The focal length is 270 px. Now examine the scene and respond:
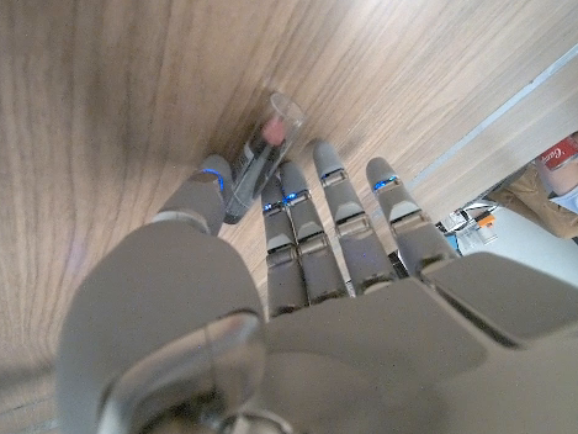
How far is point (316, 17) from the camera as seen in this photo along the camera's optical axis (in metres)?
0.101

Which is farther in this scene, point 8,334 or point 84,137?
point 8,334

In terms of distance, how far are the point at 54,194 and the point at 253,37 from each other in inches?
3.73

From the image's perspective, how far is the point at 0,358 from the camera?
0.173 meters

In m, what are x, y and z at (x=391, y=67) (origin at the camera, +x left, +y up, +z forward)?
(-0.047, 0.064, 0.138)

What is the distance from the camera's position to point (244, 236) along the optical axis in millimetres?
195

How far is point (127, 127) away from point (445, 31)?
0.145 meters

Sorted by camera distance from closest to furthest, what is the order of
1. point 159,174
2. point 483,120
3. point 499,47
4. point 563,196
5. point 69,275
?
point 159,174 < point 69,275 < point 499,47 < point 483,120 < point 563,196

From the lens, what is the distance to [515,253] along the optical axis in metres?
1.824

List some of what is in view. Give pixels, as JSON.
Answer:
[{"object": "lipstick", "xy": [260, 152]}]

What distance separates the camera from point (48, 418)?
13.93 inches

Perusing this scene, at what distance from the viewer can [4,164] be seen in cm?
8.4

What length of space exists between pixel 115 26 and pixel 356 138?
0.430ft

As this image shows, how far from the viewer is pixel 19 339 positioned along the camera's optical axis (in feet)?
0.546

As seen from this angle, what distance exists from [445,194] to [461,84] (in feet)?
0.632

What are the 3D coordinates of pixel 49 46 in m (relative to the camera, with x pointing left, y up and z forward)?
(0.065, 0.042, 0.070)

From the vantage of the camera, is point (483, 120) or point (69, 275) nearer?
point (69, 275)

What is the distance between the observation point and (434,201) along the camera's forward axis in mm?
350
